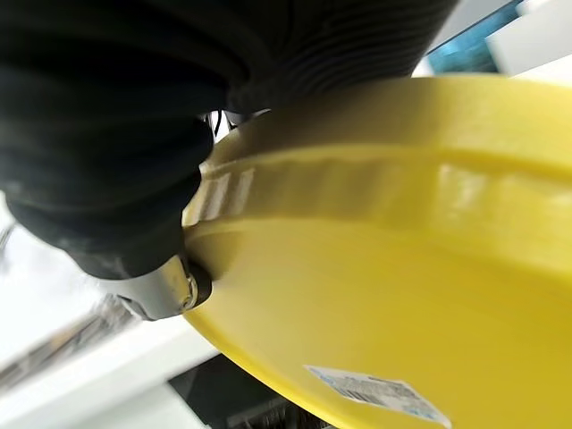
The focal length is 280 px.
Query: what depth is the spot at pixel (477, 382) at
Result: 8.7 cm
Query: what depth is the spot at pixel (312, 241) at
Result: 6.4 cm
Query: what depth is the spot at pixel (459, 333) at
Result: 6.9 cm
Query: what depth is the spot at pixel (517, 310) at
Result: 5.3 cm
Query: what depth is the spot at pixel (252, 55) at
Result: 5.7 cm
Query: what depth is the spot at pixel (421, 223) at
Result: 4.7 cm
Query: If I'm looking through this camera, how far away is the spot at pixel (382, 332)?
Result: 8.6 cm
